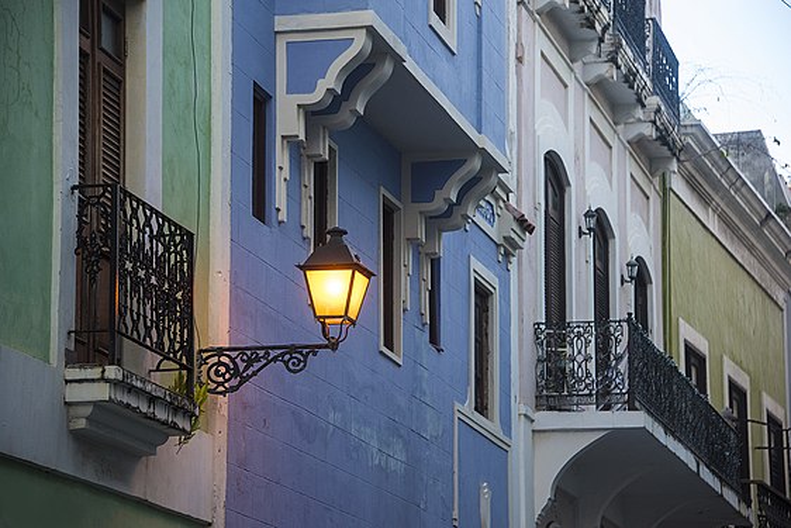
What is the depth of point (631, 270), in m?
25.312
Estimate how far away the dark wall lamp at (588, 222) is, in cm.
2365.6
